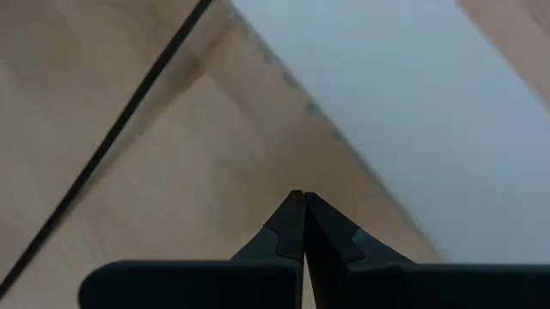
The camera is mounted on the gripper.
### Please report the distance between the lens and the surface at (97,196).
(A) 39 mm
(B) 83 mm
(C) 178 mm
(C) 178 mm

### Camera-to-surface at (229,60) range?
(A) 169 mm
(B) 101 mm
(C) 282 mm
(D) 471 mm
(A) 169 mm

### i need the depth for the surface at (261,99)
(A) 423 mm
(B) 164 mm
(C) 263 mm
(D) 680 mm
(B) 164 mm

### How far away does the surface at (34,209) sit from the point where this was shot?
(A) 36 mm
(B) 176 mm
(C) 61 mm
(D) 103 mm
(B) 176 mm

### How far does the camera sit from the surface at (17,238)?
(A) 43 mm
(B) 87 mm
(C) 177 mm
(C) 177 mm

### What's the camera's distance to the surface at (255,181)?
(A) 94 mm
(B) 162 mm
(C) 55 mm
(B) 162 mm

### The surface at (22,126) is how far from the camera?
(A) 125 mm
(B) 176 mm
(B) 176 mm

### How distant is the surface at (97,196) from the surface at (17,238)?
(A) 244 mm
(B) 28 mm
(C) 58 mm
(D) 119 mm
(C) 58 mm

